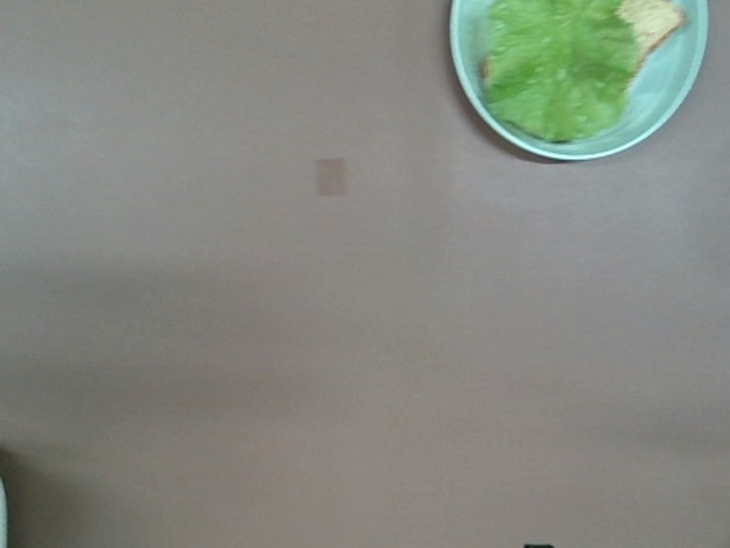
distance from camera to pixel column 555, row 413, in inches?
Around 21.4 in.

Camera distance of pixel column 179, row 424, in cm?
Around 54.3 cm.

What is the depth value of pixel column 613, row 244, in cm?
Around 52.8 cm.

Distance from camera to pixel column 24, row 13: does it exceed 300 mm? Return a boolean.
True

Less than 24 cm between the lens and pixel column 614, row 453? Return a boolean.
False

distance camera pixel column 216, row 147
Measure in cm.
Around 52.0 cm.

